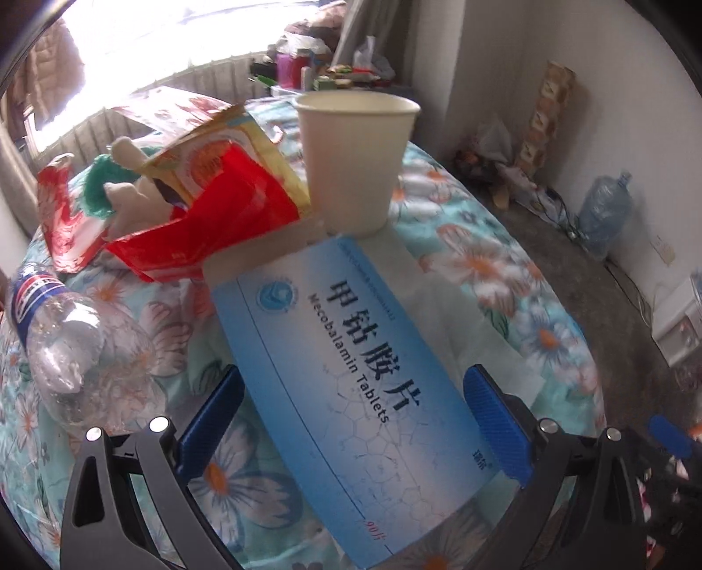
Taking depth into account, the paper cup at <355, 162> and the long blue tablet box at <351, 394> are 0.114 m apart.
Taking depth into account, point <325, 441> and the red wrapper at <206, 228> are 0.102 m apart.
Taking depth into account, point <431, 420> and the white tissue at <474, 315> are 0.079 m apart.
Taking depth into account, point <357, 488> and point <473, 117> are 1.579 m apart.
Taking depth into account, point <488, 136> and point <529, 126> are 0.256 m apart.
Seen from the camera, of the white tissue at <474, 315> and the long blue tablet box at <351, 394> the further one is the white tissue.
